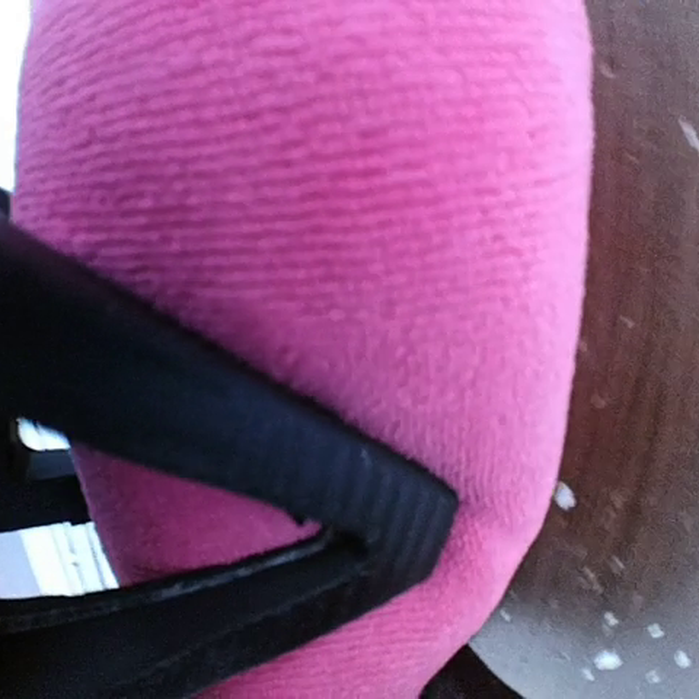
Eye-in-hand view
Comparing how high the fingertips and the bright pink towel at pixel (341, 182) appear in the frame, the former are lower.
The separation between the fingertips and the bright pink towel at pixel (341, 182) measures 8.4 cm.
